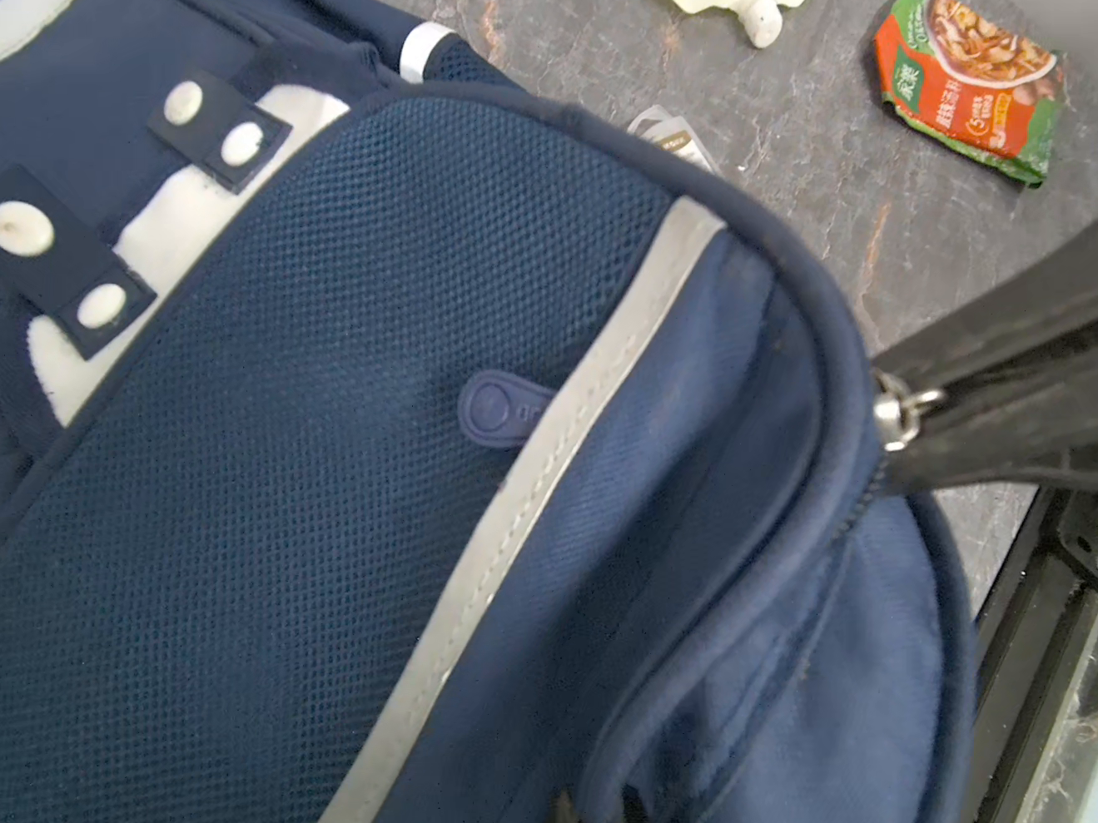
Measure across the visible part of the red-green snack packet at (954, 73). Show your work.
Physical span ≈ 13.5 cm
Endpoints: (879, 30), (1052, 130)
Span in the image = √((1052 - 879)² + (130 - 30)²) = 200 px
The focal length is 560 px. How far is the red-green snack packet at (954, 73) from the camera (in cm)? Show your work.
Distance from the camera = focal length · physical span / span in the image = 560 · 13.5 / 200 = 37.8 cm
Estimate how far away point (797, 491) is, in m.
0.08
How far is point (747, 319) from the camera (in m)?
0.09
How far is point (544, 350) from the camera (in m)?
0.10
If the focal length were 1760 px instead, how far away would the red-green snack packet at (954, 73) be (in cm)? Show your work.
Distance from the camera = focal length · physical span / span in the image = 1760 · 13.5 / 200 = 118.8 cm
